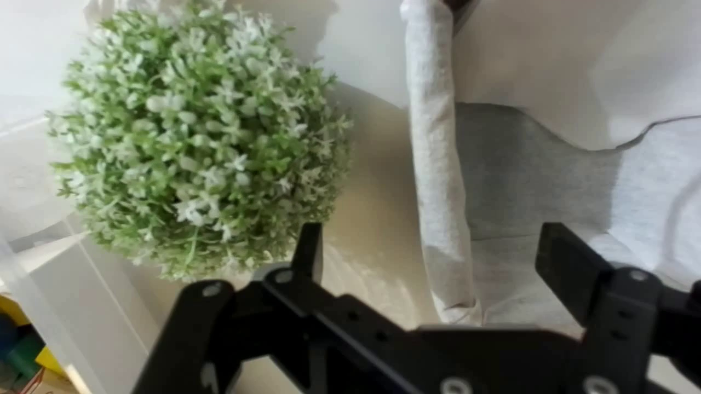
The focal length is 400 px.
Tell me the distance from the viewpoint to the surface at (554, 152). 0.232 metres
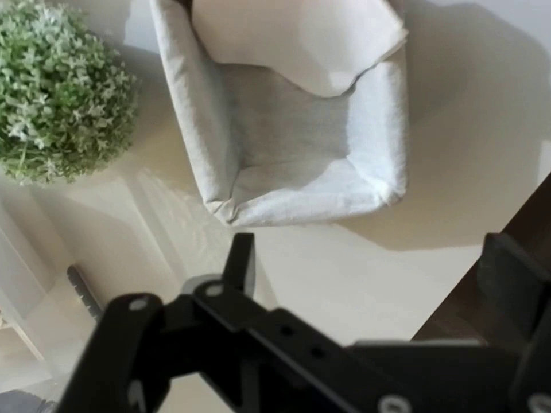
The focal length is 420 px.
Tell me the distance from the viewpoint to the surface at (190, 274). 0.431 metres
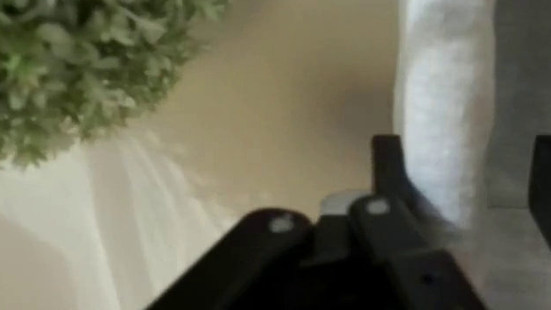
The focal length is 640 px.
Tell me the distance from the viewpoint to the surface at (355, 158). 0.226 metres
